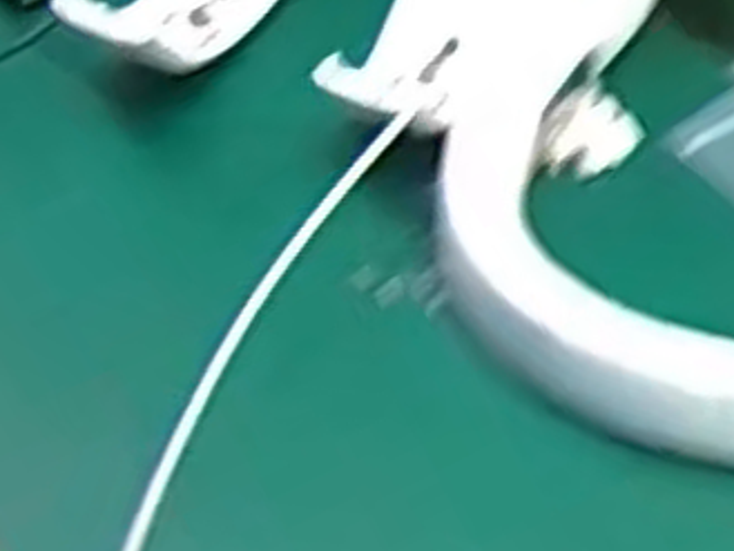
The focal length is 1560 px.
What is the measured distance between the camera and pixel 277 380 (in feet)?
1.795

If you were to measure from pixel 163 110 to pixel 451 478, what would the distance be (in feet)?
0.617

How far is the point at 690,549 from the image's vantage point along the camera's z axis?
506mm

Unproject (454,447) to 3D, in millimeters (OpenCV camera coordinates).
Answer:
(30, 59, 535)

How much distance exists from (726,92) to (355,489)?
220 millimetres

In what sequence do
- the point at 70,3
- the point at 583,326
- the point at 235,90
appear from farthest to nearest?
1. the point at 235,90
2. the point at 70,3
3. the point at 583,326

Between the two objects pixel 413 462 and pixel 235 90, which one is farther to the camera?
pixel 235 90

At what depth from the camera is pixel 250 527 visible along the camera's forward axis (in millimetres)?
538

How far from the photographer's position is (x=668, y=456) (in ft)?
1.681

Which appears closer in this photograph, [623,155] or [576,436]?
[576,436]

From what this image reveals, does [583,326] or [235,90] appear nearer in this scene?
[583,326]

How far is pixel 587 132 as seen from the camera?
59.2cm

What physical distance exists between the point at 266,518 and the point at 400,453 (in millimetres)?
51

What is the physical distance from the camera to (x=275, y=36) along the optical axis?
0.621 meters

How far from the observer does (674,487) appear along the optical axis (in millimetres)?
512

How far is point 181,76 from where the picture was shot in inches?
23.55

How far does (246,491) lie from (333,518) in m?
0.032

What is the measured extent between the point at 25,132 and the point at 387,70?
0.143 metres

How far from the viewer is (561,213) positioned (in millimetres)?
566

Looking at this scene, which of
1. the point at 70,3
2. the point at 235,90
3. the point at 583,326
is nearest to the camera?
the point at 583,326

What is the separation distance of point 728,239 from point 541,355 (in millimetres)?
111

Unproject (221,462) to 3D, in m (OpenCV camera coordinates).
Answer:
(-0.050, 0.065, 0.543)

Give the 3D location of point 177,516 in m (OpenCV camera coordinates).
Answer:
(-0.065, 0.083, 0.542)
